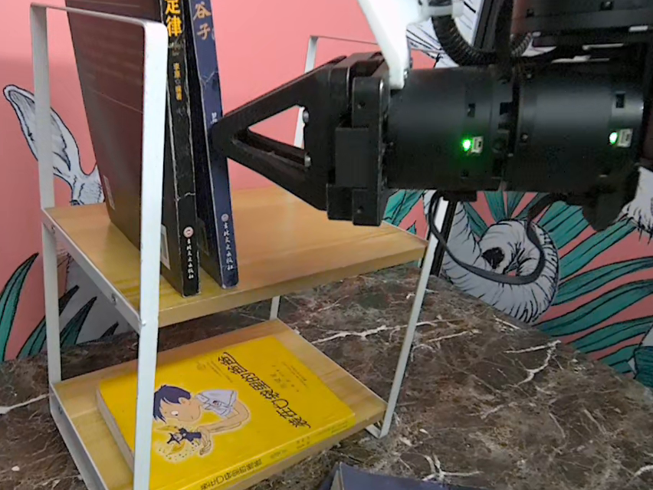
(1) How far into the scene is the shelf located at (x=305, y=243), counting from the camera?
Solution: About 451 mm.
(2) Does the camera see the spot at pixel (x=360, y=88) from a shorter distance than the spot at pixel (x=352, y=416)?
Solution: Yes.
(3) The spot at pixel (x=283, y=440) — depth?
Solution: About 453 mm.
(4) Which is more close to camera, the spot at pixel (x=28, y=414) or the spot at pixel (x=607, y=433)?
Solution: The spot at pixel (x=28, y=414).
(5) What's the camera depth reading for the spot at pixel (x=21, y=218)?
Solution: About 539 mm.
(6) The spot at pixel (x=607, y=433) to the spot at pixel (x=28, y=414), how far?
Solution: About 654 mm.
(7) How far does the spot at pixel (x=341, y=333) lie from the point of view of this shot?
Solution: About 750 mm.
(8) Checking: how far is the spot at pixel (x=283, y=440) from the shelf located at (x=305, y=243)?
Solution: About 167 mm.
